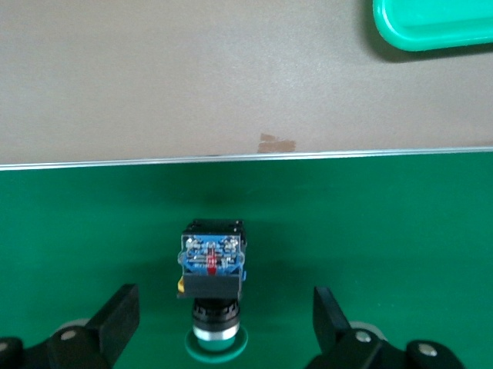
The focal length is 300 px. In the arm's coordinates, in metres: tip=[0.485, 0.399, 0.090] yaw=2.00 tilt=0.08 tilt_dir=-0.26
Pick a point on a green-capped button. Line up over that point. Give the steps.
Green-capped button: at (212, 269)
Spot straight below the gripper: (229, 294)
Error right in the picture ~ -0.006 m
Error up in the picture ~ 0.023 m
Picture right, in the arm's axes = (cos(yaw), sin(yaw)) = (cos(2.00), sin(2.00)) = (-0.416, 0.909)
Picture up, in the arm's axes = (-sin(yaw), cos(yaw)) = (-0.909, -0.416)
Move = error right * picture right + error up * picture up = -0.006 * (-0.416, 0.909) + 0.023 * (-0.909, -0.416) = (-0.018, -0.015) m
New position = tip + move = (0.485, 0.399) + (-0.018, -0.015) = (0.467, 0.384) m
Distance to move = sqrt((-0.018)**2 + (-0.015)**2) = 0.023 m
Lined up already (within 0.02 m)? 0.023 >= 0.02, so no
